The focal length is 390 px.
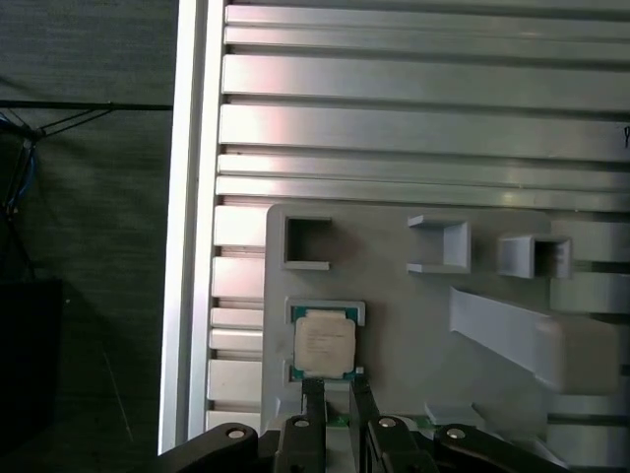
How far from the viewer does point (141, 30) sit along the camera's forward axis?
1193mm

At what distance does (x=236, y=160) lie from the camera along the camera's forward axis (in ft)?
1.006

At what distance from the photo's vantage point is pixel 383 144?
30.5 centimetres

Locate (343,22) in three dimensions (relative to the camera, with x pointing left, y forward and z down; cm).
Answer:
(-2.4, 30.8, -17.3)

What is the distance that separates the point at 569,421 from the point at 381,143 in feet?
0.859

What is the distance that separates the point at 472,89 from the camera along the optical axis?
30.5 cm

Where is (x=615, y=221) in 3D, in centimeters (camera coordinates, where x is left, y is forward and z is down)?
(-23.9, 30.5, -1.5)

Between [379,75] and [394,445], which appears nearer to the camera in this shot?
[394,445]

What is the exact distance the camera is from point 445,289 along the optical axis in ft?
0.971

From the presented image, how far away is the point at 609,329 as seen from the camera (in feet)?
0.514

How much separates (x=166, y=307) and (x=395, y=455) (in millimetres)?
250

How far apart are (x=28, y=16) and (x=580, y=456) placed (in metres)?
1.653

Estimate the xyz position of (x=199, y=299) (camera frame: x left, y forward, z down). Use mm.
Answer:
(88, 304, 45)

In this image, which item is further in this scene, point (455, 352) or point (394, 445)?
point (455, 352)

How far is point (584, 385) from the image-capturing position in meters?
0.155

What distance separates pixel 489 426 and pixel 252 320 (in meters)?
0.198

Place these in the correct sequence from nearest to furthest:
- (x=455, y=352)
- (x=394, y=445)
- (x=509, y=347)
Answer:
(x=394, y=445) → (x=509, y=347) → (x=455, y=352)

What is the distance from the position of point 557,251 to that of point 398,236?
0.355 feet

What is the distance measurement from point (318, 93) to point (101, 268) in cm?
108.9

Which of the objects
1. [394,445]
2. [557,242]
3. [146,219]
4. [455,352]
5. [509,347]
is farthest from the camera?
[146,219]

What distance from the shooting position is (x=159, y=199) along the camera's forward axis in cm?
117.5

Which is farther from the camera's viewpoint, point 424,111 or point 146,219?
point 146,219

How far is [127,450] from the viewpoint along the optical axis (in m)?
1.150
